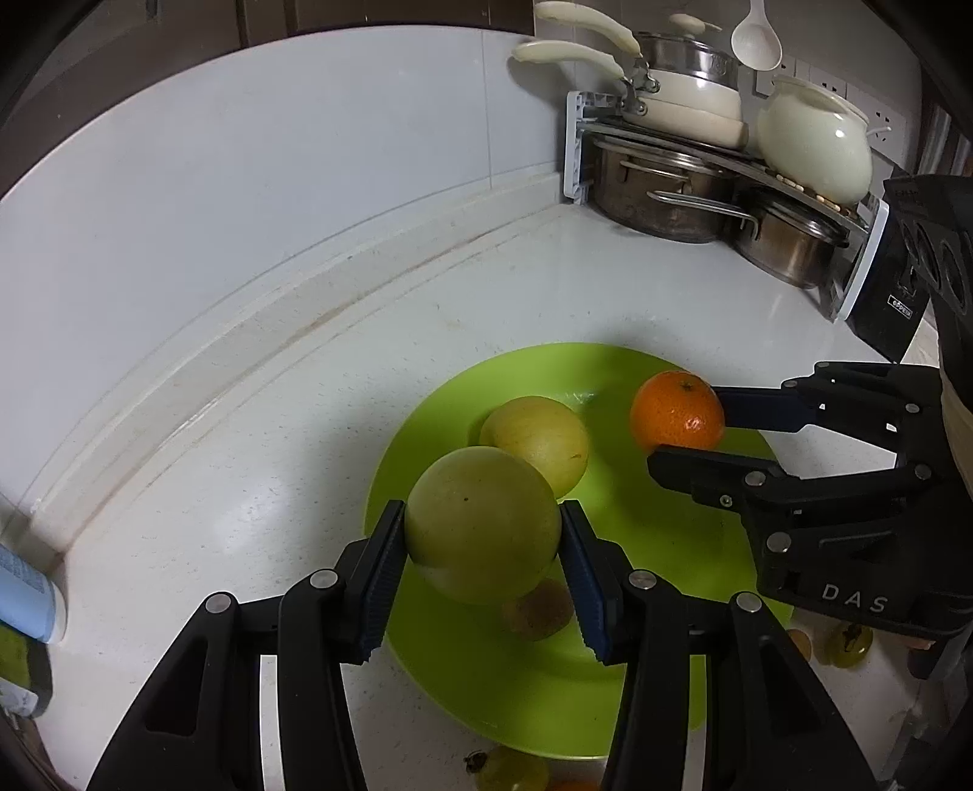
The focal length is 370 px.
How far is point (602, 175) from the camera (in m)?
0.379
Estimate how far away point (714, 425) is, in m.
0.128
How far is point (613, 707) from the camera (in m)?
0.104
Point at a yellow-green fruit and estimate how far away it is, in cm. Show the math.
Location: (539, 429)
Edge pixels: (499, 407), (585, 468)
Size in pixels = √((585 - 499)² + (468 - 407)²) = 105 px
Physical size ≈ 4.5 cm
Distance = focal length · physical size / size in pixels = 370 · 4.5 / 105 = 15.9 cm
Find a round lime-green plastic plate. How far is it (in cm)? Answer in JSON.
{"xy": [545, 698], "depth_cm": 11.0}
